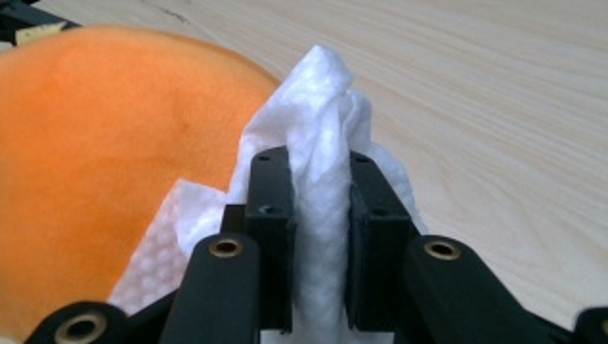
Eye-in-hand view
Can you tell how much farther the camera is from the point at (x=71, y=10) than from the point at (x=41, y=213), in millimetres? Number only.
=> 302
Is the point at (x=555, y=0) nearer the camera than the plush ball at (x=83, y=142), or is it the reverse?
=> plush ball at (x=83, y=142)
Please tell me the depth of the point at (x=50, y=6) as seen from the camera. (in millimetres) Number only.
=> 424
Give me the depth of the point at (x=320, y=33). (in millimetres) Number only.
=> 324
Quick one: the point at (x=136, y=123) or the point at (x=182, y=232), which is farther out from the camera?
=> point at (x=136, y=123)
